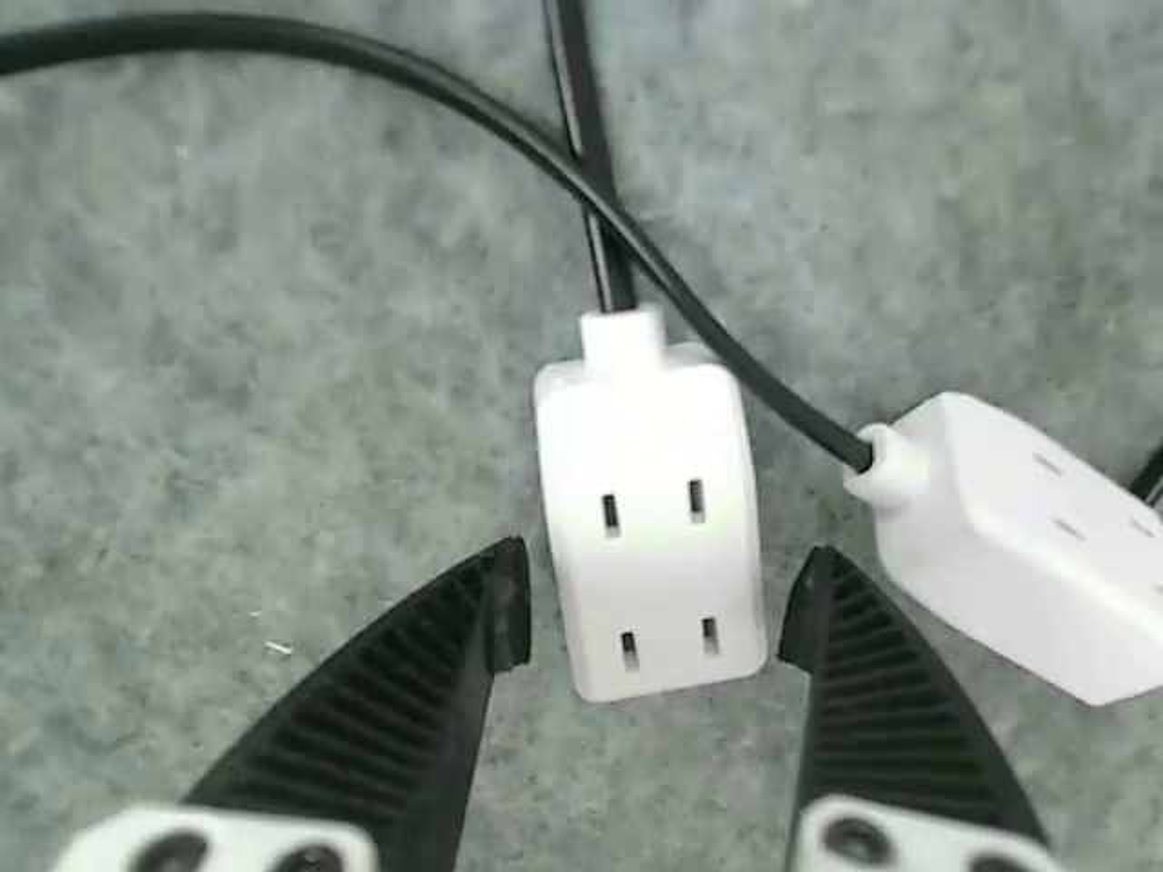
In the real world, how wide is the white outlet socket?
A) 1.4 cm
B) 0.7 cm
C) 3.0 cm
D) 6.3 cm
C) 3.0 cm

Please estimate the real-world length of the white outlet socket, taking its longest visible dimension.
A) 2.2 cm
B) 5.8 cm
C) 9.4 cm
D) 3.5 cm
B) 5.8 cm

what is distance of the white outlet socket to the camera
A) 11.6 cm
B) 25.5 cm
A) 11.6 cm

